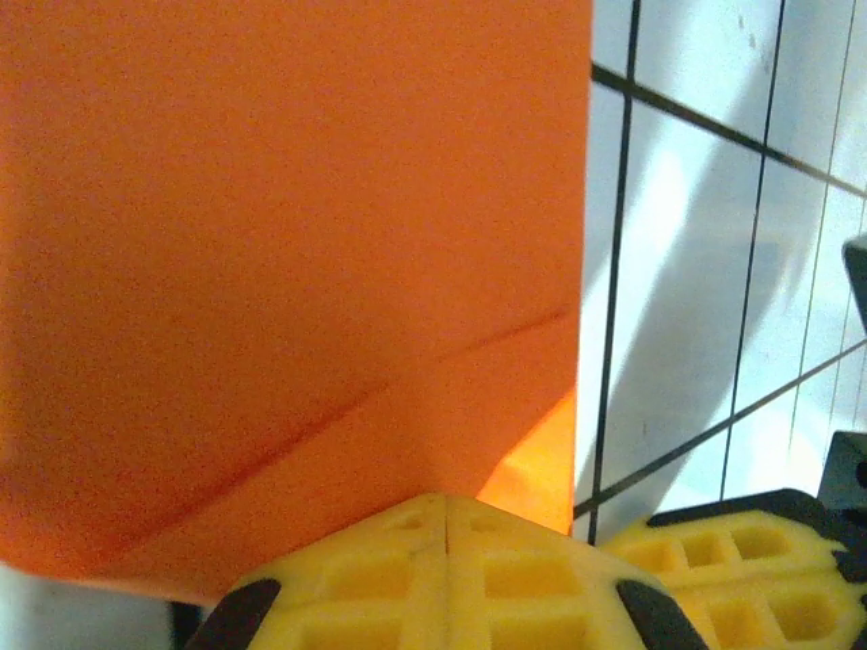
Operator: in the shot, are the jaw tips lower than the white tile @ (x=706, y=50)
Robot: Yes
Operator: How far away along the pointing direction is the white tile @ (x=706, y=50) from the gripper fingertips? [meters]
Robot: 0.096 m
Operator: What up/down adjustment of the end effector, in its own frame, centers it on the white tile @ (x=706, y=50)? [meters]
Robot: Up: 0.076 m
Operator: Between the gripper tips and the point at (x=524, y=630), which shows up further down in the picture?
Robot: The point at (x=524, y=630)
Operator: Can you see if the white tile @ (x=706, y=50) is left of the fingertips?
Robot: No
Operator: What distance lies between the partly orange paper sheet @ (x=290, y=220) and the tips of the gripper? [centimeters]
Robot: 5.8 cm
